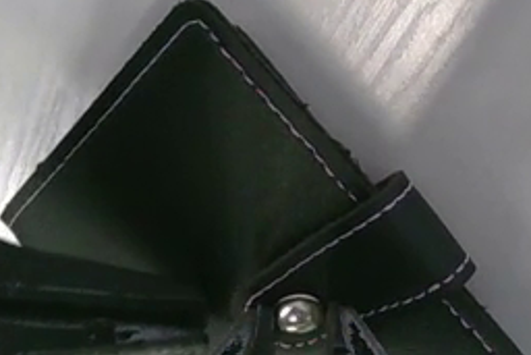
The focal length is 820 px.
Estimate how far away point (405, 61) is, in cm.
13.9
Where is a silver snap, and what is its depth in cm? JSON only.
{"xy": [295, 310], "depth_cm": 14.8}
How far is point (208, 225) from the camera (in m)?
0.153
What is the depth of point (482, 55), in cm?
13.3
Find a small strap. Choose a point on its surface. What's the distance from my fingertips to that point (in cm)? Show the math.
Where the fingertips would meet: pixel (300, 323), depth ~ 14.9 cm
Small strap: pixel (388, 256), depth ~ 14.0 cm
Forward = object depth - fingertip depth = 14.0 - 14.9 = -0.9 cm
Right of the fingertips ~ 1.5 cm
Down from the fingertips ~ -1.3 cm
Distance = sqrt(forward**2 + right**2 + down**2) = sqrt((-0.9)**2 + 1.5**2 + (-1.3)**2) = 2.2 cm
